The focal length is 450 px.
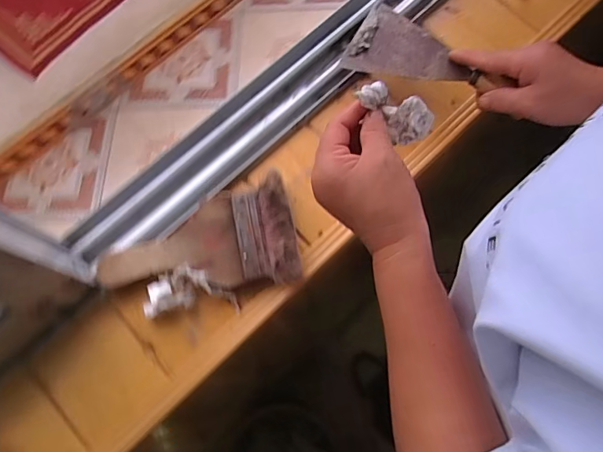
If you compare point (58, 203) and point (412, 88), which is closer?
point (412, 88)

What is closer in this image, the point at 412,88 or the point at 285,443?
the point at 412,88

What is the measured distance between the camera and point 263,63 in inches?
61.48

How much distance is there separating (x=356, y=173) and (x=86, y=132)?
1.464 m

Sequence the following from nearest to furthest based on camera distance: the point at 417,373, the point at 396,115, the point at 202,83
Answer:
the point at 417,373
the point at 396,115
the point at 202,83

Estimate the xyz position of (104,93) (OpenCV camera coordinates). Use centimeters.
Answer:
(-67.0, -45.2, 153.9)

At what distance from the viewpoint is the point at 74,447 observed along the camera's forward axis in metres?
0.409

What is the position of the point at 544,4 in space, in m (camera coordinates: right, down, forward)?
(0.286, -0.261, 0.533)

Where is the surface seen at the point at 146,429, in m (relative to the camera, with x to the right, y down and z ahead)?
(-0.140, 0.184, 0.408)

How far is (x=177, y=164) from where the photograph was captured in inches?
19.04

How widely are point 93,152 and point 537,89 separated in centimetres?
148.1

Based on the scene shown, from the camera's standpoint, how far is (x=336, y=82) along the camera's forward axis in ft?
1.655

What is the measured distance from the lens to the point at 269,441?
3.239 ft

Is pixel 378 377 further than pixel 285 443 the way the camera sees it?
Yes

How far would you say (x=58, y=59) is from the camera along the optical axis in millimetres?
1323

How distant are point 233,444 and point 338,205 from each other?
81.0 cm

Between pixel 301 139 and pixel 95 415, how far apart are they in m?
0.334

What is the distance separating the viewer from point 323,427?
1.044m

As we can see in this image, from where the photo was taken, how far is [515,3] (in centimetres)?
53.1

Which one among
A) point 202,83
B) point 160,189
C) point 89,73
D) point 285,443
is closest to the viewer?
point 160,189

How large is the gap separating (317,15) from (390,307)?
1.544 meters

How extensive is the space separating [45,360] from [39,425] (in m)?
0.057

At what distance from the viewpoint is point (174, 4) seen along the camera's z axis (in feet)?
4.932
